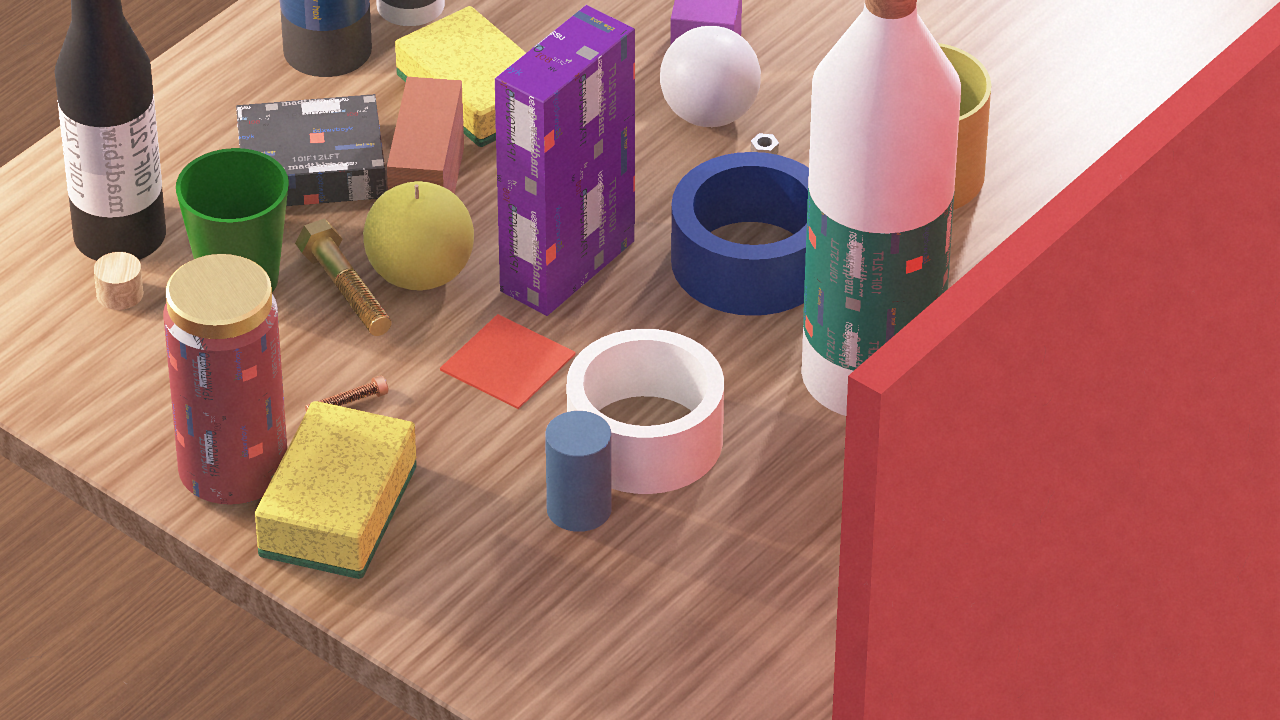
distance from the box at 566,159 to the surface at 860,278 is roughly 0.21 m
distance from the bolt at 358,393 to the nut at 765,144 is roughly 0.35 m
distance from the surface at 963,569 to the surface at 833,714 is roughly 0.10 m
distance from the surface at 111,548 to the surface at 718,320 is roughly 1.24 m
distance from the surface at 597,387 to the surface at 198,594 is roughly 1.22 m
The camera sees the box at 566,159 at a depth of 2.80 m.
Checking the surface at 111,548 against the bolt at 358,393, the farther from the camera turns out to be the surface at 111,548.
